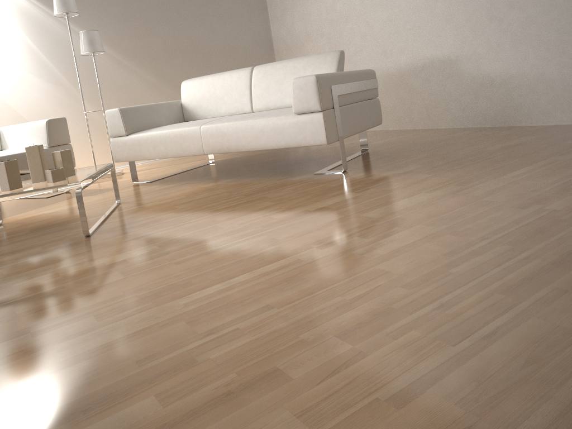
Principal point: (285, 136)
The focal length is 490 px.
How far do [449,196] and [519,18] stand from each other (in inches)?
84.0

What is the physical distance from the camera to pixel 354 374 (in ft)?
2.80

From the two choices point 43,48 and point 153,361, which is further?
point 43,48

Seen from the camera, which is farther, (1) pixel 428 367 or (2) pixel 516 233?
(2) pixel 516 233

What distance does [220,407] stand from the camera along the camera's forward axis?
2.69 ft

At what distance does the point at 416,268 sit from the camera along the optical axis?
1.27 m

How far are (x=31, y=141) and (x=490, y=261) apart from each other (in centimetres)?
342

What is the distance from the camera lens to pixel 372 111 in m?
3.27

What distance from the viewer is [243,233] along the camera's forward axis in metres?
1.86

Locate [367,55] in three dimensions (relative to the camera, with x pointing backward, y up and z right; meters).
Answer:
(-4.78, 0.79, 0.79)

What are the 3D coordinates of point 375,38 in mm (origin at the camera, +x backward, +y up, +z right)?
(-4657, 928, 848)

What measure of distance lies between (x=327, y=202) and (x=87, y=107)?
11.6 ft

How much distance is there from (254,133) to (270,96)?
0.69 m

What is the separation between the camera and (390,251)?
1.43 metres

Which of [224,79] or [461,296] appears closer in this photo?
[461,296]

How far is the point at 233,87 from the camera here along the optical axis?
3.72 meters

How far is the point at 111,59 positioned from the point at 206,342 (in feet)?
14.6

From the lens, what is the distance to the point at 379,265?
4.39ft

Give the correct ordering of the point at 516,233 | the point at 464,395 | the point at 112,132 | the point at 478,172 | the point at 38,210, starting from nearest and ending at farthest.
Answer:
1. the point at 464,395
2. the point at 516,233
3. the point at 478,172
4. the point at 38,210
5. the point at 112,132

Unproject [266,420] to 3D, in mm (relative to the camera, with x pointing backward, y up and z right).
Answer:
(-768, -447, -30)

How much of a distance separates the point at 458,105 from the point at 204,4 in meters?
3.09

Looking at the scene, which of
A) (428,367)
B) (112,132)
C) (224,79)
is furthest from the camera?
(224,79)

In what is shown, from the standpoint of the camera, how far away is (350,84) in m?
2.99
